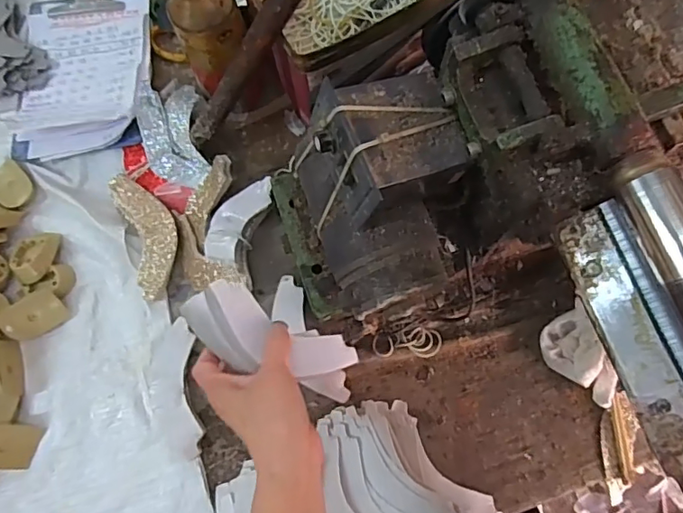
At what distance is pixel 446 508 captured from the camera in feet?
1.463

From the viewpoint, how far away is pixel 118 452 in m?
0.528

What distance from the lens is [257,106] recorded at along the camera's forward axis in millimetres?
614

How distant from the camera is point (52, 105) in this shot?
605 mm

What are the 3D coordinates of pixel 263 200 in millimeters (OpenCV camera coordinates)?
(-79, -58, 538)

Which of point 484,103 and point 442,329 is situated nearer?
point 484,103

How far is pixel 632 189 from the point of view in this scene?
31.2 centimetres

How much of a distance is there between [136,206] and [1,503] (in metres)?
0.306

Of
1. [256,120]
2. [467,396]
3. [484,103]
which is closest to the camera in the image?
[484,103]

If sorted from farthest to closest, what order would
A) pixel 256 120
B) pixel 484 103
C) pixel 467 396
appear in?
pixel 256 120 > pixel 467 396 > pixel 484 103

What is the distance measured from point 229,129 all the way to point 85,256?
0.209 meters

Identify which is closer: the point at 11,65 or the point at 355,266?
the point at 355,266

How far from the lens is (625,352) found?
1.079 feet

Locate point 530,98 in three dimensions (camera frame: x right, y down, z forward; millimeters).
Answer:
(128, -106, 343)

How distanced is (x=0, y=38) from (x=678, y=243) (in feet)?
2.396

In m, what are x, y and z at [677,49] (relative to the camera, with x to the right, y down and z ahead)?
(0.247, -0.153, 0.370)

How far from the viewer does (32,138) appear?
0.593 m

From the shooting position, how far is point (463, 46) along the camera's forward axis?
1.139 ft

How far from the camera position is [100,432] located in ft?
1.754

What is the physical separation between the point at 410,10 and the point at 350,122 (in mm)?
181

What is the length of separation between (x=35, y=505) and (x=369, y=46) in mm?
533

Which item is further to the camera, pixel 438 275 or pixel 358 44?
pixel 358 44

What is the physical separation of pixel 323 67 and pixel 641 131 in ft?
0.936
